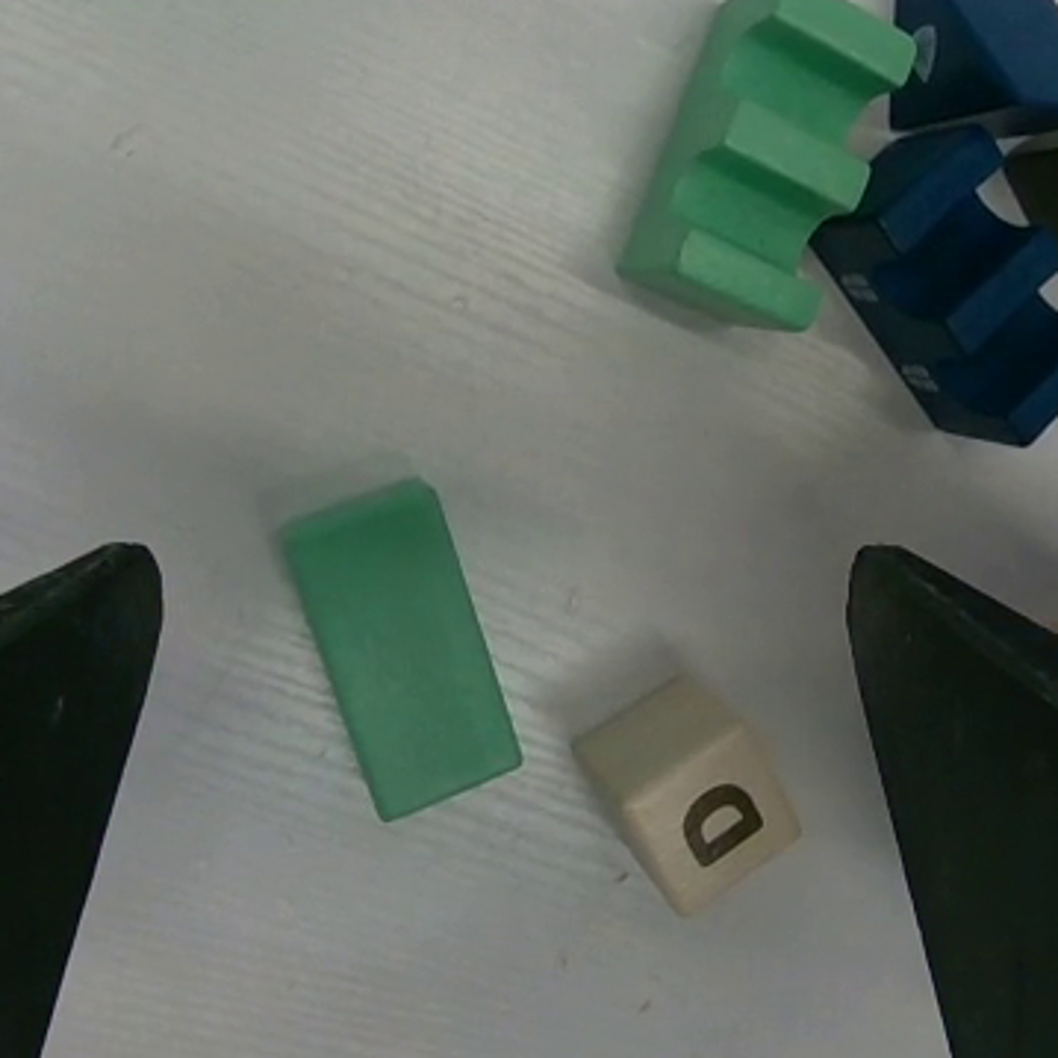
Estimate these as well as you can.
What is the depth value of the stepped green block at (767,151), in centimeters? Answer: 20.8 cm.
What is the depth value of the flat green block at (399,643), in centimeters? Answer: 21.5 cm.
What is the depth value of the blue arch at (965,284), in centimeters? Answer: 22.9 cm.
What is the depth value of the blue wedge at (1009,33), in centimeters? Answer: 22.3 cm.
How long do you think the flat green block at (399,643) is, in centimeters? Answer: 6.1 cm.
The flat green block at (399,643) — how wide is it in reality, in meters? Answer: 0.029 m.
